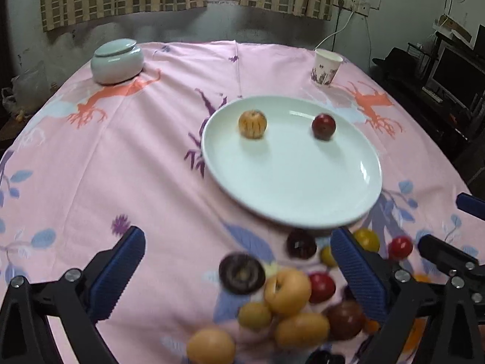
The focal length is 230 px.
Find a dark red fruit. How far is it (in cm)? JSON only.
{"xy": [324, 126], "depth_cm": 33.6}
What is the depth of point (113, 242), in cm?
21.1
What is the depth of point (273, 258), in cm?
21.8
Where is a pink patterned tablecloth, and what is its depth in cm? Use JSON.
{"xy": [125, 164], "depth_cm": 29.0}
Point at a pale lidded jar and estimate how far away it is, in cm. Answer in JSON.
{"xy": [118, 62], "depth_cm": 43.3}
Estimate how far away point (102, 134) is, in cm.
32.9
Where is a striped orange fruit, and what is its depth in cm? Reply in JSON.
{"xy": [252, 124], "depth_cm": 32.0}
